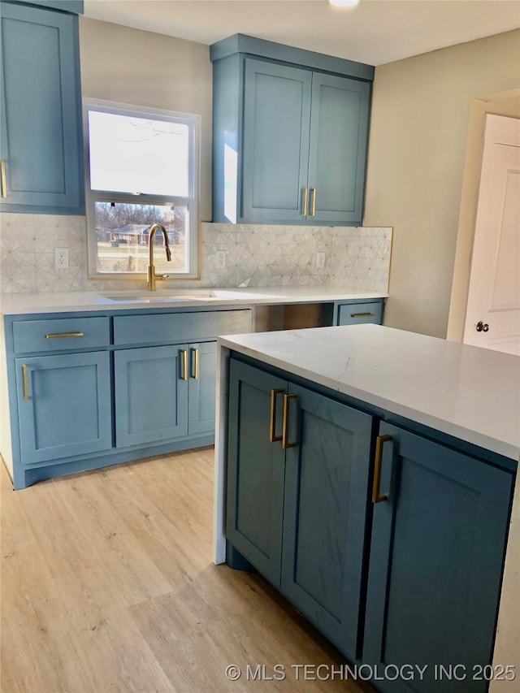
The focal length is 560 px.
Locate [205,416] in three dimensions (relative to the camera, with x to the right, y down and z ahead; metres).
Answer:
(-0.32, 0.41, 3.29)

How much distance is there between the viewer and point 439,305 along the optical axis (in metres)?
3.54

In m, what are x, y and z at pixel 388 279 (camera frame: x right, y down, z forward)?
(0.90, -0.47, 3.89)

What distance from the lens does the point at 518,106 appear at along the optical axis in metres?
3.29

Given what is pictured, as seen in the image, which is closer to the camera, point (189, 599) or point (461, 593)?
point (461, 593)

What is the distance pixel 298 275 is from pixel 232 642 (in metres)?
2.87

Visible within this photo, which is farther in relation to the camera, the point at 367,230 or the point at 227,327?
the point at 367,230

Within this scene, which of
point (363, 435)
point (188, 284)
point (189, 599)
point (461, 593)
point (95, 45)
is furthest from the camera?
point (188, 284)

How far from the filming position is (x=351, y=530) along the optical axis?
4.98 feet

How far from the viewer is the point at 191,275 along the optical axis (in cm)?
373

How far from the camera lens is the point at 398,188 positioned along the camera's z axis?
3.75 m

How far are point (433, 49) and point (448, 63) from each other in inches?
6.0

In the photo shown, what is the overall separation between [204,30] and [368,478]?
2871 mm

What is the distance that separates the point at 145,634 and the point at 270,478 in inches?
25.7

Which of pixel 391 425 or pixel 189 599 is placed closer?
pixel 391 425

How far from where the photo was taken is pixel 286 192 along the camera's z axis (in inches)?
144

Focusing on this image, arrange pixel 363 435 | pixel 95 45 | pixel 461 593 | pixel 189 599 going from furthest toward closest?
pixel 95 45, pixel 189 599, pixel 363 435, pixel 461 593

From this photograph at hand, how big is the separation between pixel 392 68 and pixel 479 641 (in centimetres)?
356

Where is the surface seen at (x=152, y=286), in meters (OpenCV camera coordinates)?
(-0.67, -0.38, 3.47)

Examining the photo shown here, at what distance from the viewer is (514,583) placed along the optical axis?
1.09 m

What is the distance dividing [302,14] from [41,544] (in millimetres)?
2872

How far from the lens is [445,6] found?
9.03 ft

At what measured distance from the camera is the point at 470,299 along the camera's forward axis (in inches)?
134
